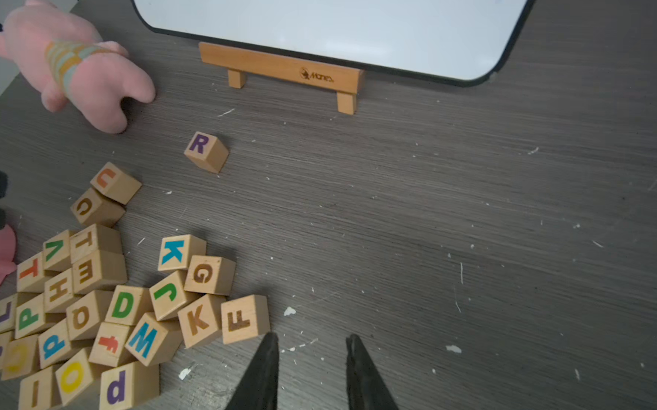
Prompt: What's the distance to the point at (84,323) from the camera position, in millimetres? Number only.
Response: 218

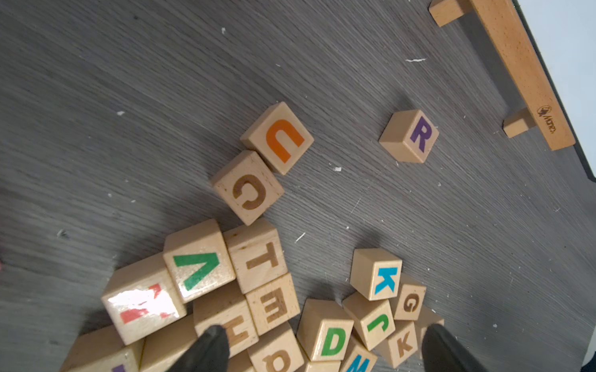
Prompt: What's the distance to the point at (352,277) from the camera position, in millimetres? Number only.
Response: 220

